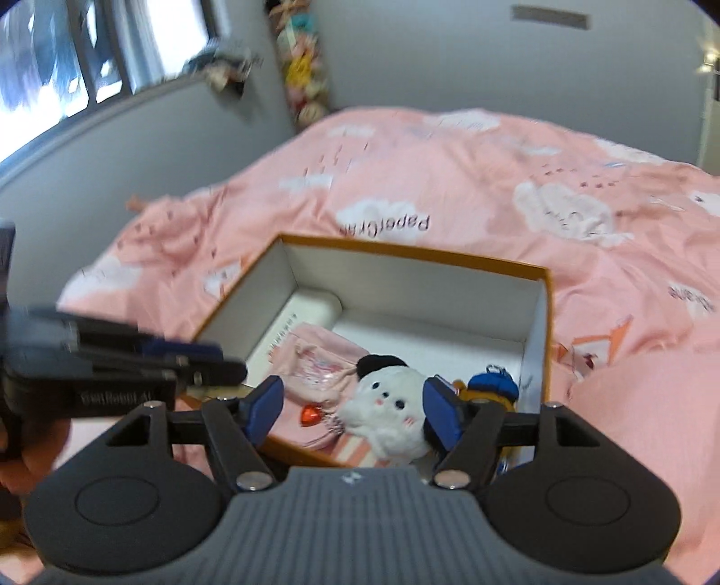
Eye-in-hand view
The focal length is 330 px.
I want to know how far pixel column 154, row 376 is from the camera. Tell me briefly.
Its depth is about 13.7 centimeters.
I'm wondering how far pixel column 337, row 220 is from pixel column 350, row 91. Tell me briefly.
My estimate is 177.3 centimeters.
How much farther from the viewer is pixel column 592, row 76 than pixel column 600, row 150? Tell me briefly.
41.7 centimeters farther.
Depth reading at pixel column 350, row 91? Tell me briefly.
The camera is 185.4 centimeters from pixel column 350, row 91.
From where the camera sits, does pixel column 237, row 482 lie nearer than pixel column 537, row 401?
yes
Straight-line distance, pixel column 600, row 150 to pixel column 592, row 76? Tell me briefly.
Around 100.4 centimeters, point to point.
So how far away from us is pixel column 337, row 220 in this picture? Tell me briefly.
Pixel column 337, row 220 sits about 55.3 centimeters away.
